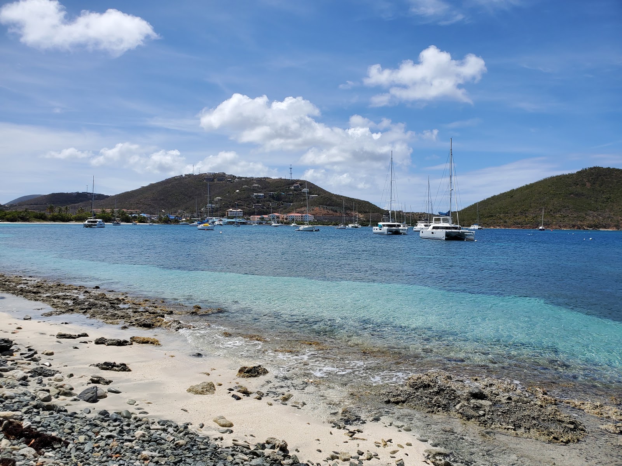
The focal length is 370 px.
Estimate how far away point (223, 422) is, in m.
5.88
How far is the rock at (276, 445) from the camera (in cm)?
527.7
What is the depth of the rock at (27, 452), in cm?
431.2
